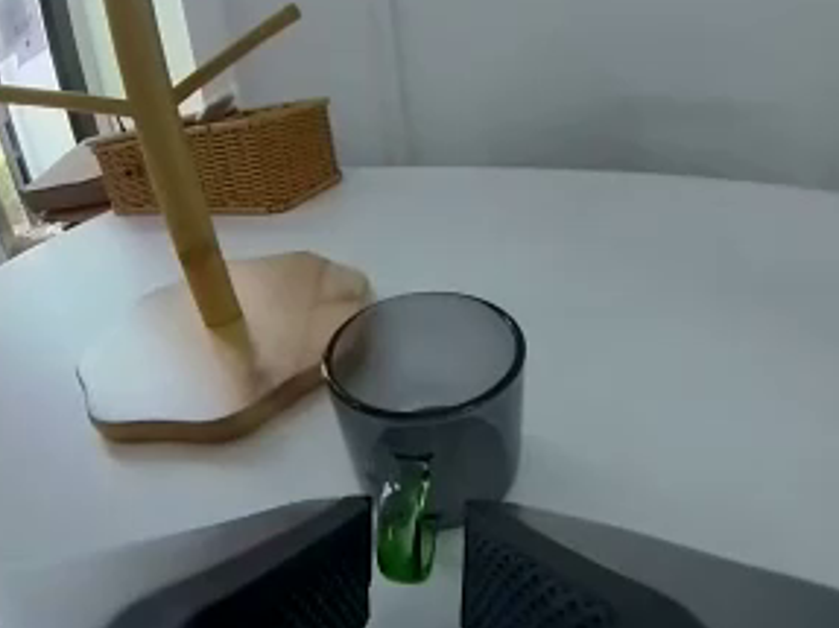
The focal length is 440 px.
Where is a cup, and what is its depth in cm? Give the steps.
Position in the image: (434, 454)
Edges: (352, 454), (518, 406)
Size in the image = sqrt((518 - 352)**2 + (454 - 406)**2) = 173 px
Actual size ~ 4.4 cm
Distance = focal length * actual size / size in the image = 440 * 4.4 / 173 = 11.2 cm
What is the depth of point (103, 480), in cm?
14.8
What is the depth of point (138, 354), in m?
0.201
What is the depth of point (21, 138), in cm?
156.8
